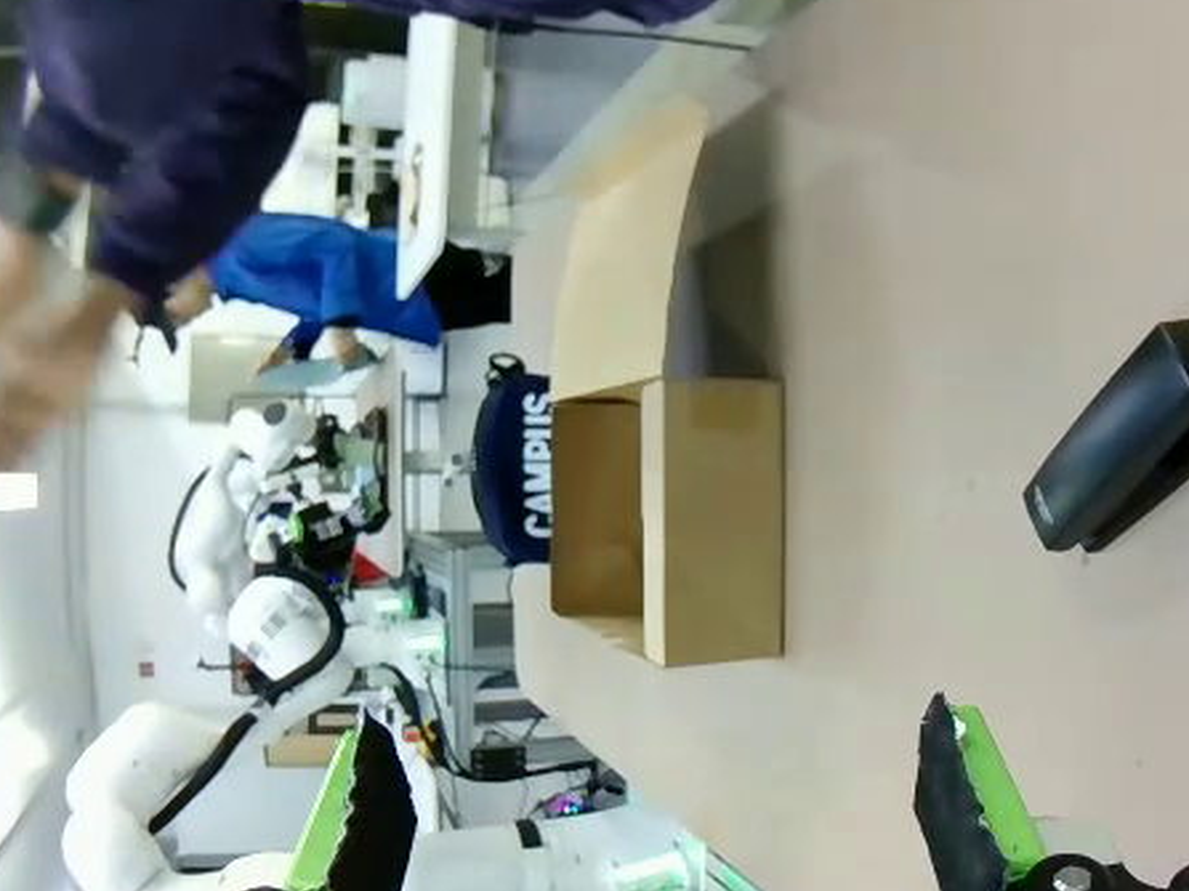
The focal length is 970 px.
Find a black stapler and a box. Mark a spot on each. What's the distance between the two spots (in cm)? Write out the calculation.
Black stapler: at (1185, 394), depth ≈ 28.2 cm
Box: at (671, 453), depth ≈ 59.1 cm
Gap in the image plane ≈ 16.1 cm
Depth gap = 59.1 - 28.2 = 30.9 cm
Distance = √(gap in the image plane² + depth gap²) = √(16.1² + 30.9²) = 34.8 cm
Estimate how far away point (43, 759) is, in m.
4.050
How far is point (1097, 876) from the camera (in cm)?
9.4
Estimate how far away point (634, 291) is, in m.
0.649
